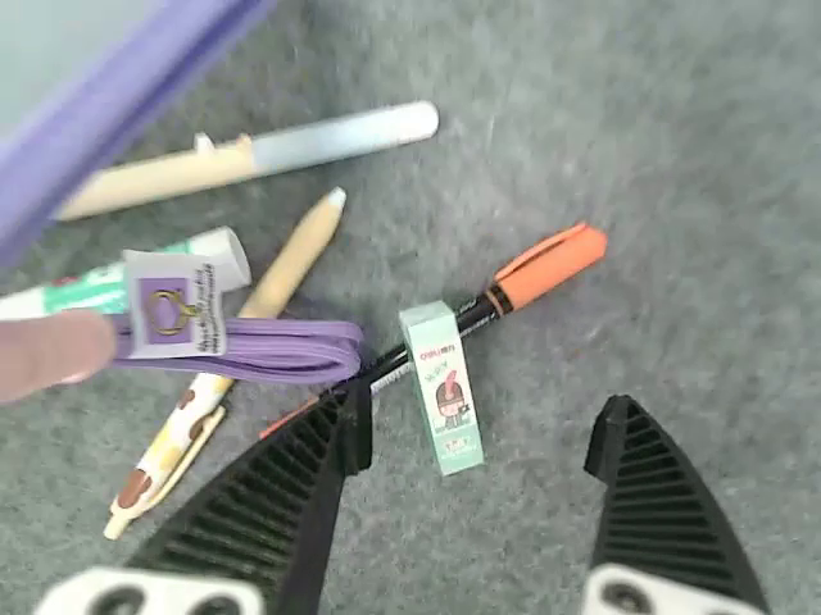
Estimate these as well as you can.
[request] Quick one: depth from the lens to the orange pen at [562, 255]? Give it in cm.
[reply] 21.0cm
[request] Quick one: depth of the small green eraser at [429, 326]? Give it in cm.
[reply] 18.9cm
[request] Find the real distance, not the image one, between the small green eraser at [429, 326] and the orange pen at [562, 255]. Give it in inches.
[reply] 2.3in
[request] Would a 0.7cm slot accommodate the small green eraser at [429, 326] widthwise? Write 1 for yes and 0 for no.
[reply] 0
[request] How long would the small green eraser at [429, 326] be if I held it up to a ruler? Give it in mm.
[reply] 59mm
